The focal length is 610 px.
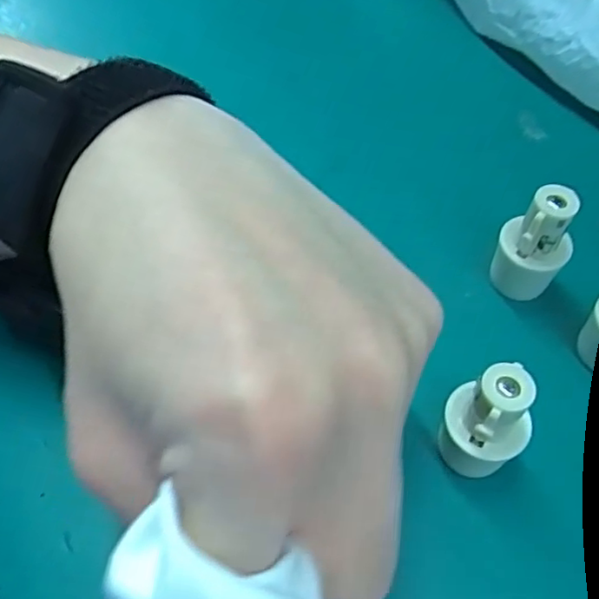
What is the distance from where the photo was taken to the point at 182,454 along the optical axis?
10.6 centimetres

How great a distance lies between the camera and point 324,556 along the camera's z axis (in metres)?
0.123

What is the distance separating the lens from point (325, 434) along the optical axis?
10.4cm

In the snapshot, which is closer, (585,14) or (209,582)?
(209,582)

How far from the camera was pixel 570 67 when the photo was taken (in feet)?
0.895

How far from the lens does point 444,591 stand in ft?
0.588

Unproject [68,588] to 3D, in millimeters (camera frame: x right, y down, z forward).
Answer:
(-64, 80, 170)

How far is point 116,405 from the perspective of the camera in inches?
4.82

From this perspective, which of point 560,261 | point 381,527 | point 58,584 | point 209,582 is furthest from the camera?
point 560,261

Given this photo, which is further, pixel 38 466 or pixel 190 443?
pixel 38 466

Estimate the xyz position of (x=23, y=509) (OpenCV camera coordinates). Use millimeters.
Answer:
(-81, 62, 180)

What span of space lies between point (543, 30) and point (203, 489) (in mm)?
257

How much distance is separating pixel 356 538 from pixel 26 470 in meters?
0.114

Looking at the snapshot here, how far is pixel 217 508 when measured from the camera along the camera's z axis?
0.107 metres

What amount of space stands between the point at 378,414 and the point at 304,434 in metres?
0.016

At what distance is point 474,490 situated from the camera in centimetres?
18.9

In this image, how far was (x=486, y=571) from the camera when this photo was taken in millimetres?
183

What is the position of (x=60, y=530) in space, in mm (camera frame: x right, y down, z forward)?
(-69, 66, 176)

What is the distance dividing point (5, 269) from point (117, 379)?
0.365 ft

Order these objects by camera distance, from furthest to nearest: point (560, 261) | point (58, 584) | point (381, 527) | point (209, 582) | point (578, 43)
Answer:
1. point (578, 43)
2. point (560, 261)
3. point (58, 584)
4. point (381, 527)
5. point (209, 582)

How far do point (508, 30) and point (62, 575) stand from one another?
0.287m

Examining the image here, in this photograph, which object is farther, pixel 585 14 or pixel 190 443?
pixel 585 14

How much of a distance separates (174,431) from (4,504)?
0.106 meters
